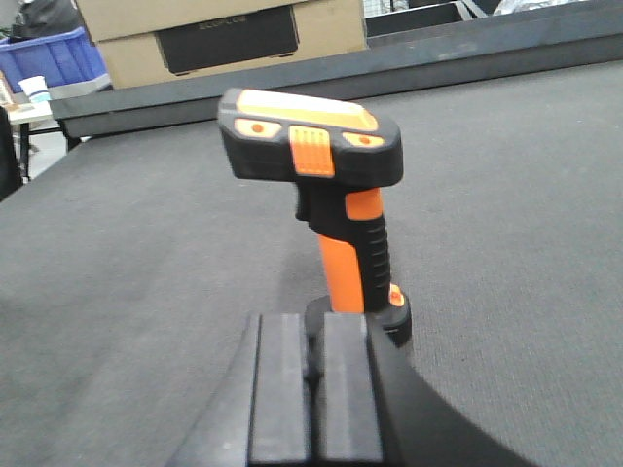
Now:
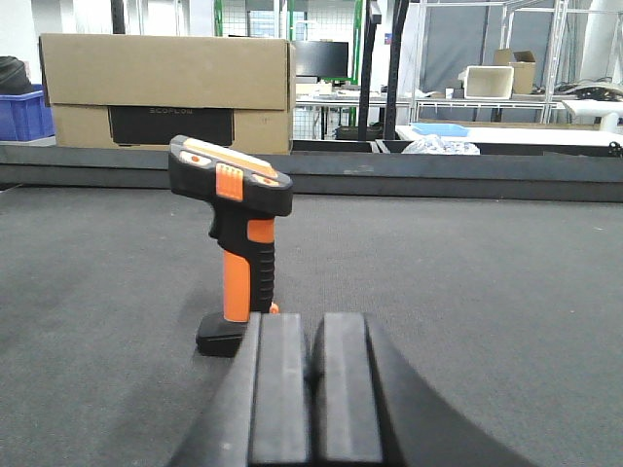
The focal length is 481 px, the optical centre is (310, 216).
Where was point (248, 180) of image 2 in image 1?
[338, 145]
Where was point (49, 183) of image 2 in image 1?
[117, 130]
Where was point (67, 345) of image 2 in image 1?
[162, 355]
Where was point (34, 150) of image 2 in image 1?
[94, 98]
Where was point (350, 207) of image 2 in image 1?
[453, 103]
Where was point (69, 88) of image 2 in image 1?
[109, 18]
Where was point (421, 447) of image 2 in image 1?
on the gripper
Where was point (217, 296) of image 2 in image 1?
[316, 261]
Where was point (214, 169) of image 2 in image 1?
[287, 139]
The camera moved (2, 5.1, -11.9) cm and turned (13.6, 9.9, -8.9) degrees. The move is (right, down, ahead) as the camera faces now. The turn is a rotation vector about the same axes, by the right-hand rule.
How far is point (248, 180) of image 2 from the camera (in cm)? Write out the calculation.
In image 1: (338, 145)
Lens distortion: small
Corrected for the turn = (338, 145) rotated by (-13.6, -9.9, 8.9) degrees = (256, 258)
Shift in y = 258 - 180 = 78 px
Pixels from centre = 258 - 216 = 42 px
Depth = (focal length * move down - pixels from centre * move ahead) / shift = (481 * 5.1 - 42 * (-11.9)) / 78 = (2453.1 - (-499.8)) / 78 = 2952.9 / 78 = 37.9 cm
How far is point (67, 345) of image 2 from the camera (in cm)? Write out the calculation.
In image 1: (162, 355)
Lens distortion: small
Corrected for the turn = (162, 355) rotated by (-13.6, -9.9, 8.9) degrees = (9, 470)
Shift in y = 470 - 345 = 125 px
Pixels from centre = 470 - 216 = 254 px
Depth = (focal length * move down - pixels from centre * move ahead) / shift = (481 * 5.1 - 254 * (-11.9)) / 125 = (2453.1 - (-3022.6)) / 125 = 5475.7 / 125 = 43.8 cm
